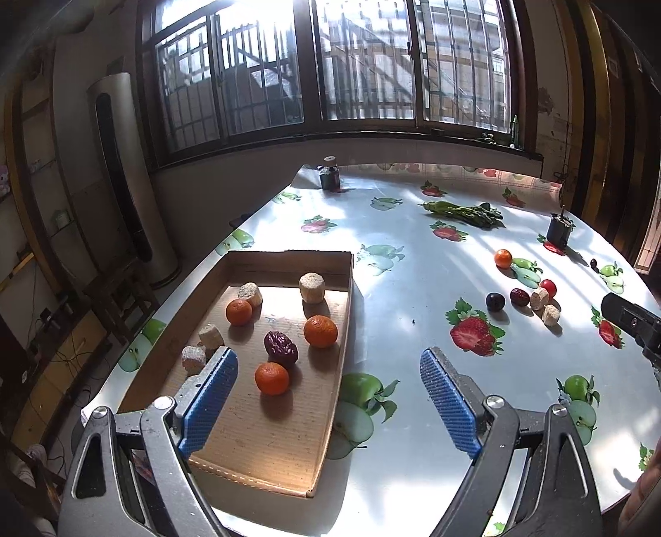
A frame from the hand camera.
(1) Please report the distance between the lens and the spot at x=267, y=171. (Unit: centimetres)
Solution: About 142.5 centimeters
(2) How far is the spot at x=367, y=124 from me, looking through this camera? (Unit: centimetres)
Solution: About 127.4 centimeters
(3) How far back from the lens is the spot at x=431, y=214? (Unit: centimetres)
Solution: About 53.7 centimeters
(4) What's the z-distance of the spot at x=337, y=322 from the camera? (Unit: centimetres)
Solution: About 29.9 centimeters
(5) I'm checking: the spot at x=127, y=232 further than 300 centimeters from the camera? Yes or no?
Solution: No
